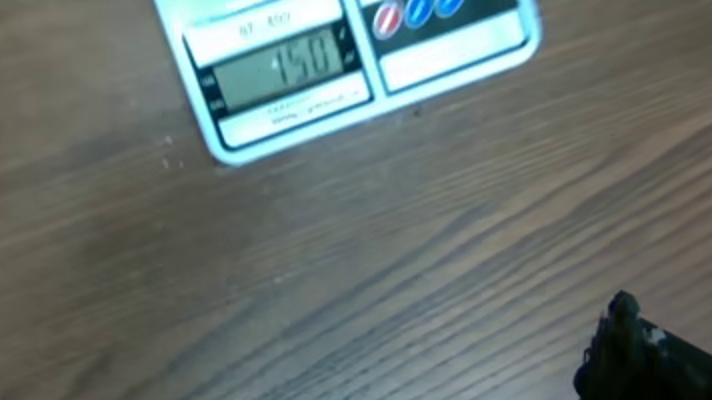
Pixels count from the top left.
The distance from the gripper fingertips to the white scale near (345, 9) is what in millimetres? Tell me briefly.

Distance from the fingertips to the white scale: 197 millimeters.

